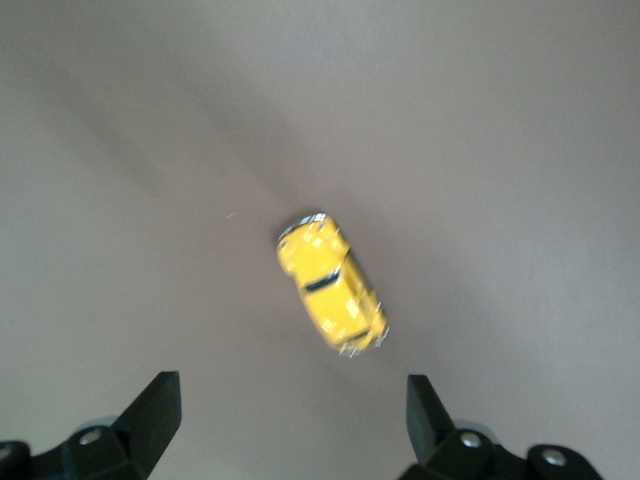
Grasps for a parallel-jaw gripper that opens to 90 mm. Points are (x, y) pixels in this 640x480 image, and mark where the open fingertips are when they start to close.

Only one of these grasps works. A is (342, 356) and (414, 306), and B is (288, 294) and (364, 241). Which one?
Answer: B

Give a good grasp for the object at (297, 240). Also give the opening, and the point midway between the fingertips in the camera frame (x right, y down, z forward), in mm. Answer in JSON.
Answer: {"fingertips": [[298, 303], [371, 265]], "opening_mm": 64, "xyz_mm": [9, 33, 292]}

